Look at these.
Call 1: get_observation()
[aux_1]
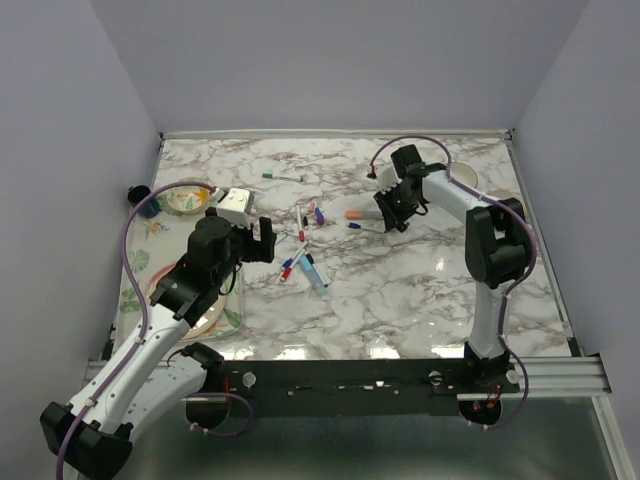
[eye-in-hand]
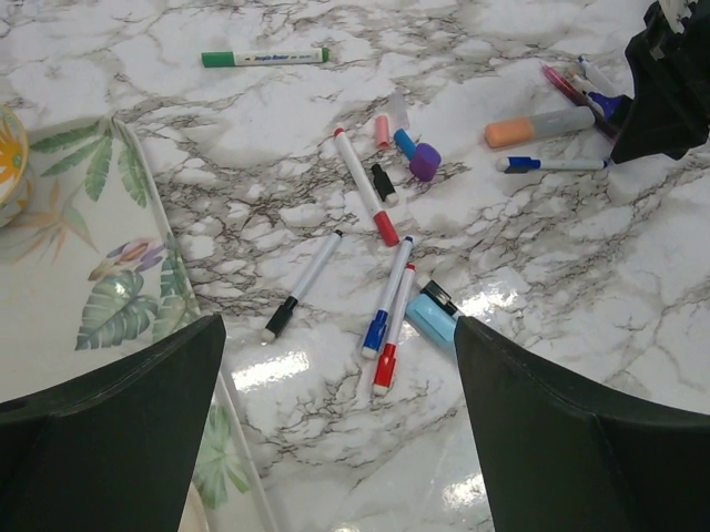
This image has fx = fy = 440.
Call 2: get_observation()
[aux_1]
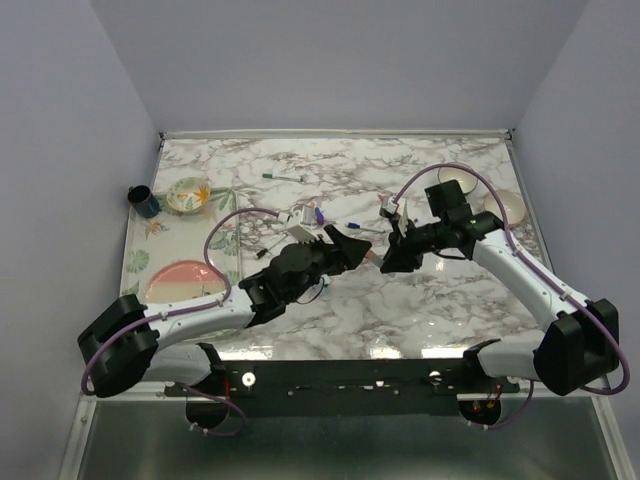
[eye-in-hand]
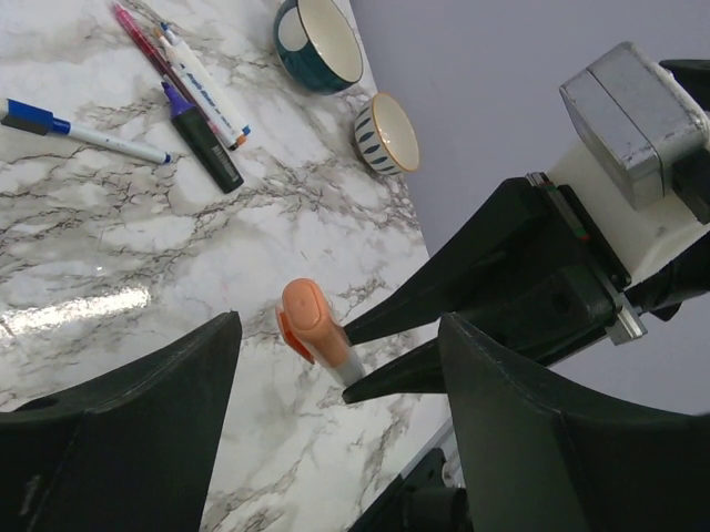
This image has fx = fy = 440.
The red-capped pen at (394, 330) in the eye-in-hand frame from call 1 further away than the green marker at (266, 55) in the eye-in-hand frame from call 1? nope
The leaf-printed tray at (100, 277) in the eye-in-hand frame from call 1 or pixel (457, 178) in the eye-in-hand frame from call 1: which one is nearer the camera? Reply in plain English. That's the leaf-printed tray at (100, 277) in the eye-in-hand frame from call 1.
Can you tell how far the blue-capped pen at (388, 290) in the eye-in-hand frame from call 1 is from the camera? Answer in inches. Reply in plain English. Roughly 14.3 inches from the viewpoint.
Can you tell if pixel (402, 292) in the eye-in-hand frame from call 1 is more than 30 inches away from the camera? nope
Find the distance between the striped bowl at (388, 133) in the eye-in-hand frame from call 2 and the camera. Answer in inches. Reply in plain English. Maybe 22.1 inches.
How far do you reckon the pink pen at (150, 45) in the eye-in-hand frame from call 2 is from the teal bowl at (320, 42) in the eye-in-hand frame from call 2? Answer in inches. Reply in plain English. Straight line: 7.1 inches.
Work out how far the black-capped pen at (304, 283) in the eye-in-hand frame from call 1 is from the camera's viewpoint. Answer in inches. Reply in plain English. Maybe 14.1 inches.
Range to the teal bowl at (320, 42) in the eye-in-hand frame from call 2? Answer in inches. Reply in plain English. Close to 18.1 inches.
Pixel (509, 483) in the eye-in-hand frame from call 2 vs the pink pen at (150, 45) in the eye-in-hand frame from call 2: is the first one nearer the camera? yep
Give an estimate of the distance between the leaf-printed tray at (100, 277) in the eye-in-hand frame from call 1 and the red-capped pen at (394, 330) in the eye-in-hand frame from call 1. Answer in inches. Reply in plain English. Straight line: 9.4 inches.
